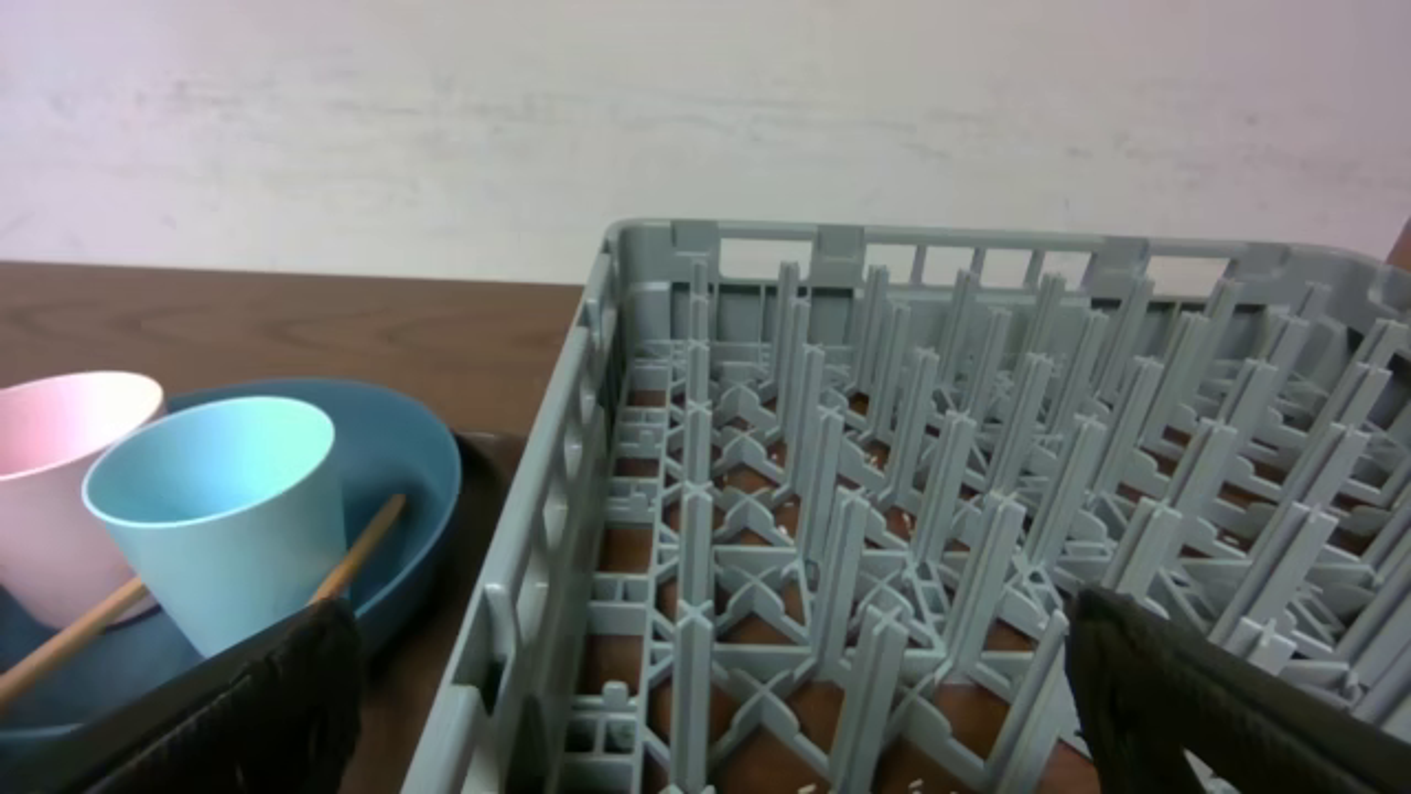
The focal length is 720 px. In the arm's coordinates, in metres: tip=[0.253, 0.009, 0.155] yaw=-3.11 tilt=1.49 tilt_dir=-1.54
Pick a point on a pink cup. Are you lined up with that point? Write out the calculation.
Pink cup: pixel (71, 411)
Where the gripper would land, going straight down: below the picture
Error right in the picture ≈ -0.259 m
Error up in the picture ≈ 0.185 m
Picture right, in the arm's axes = (cos(yaw), sin(yaw)) = (cos(-3.11), sin(-3.11)) = (-1.000, -0.032)
Picture up, in the arm's axes = (-sin(yaw), cos(yaw)) = (0.032, -1.000)
Move = error right * picture right + error up * picture up = -0.259 * (-1.000, -0.032) + 0.185 * (0.032, -1.000) = (0.265, -0.177) m
New position = tip + move = (0.253, 0.009) + (0.265, -0.177) = (0.518, -0.168) m
Length of the move = sqrt(0.265^2 + (-0.177)^2) = 0.319 m
Lined up (within 0.02 m)? 0.319 >= 0.02, so no
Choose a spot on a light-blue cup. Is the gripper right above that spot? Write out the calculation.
Light-blue cup: pixel (212, 495)
Where the gripper would land, going straight down: below the picture
Error right in the picture ≈ -0.192 m
Error up in the picture ≈ 0.160 m
Picture right, in the arm's axes = (cos(yaw), sin(yaw)) = (cos(-3.11), sin(-3.11)) = (-1.000, -0.032)
Picture up, in the arm's axes = (-sin(yaw), cos(yaw)) = (0.032, -1.000)
Move = error right * picture right + error up * picture up = -0.192 * (-1.000, -0.032) + 0.160 * (0.032, -1.000) = (0.197, -0.154) m
New position = tip + move = (0.253, 0.009) + (0.197, -0.154) = (0.450, -0.145) m
Length of the move = sqrt(0.197^2 + (-0.154)^2) = 0.250 m
Lined up (within 0.02 m)? 0.250 >= 0.02, so no
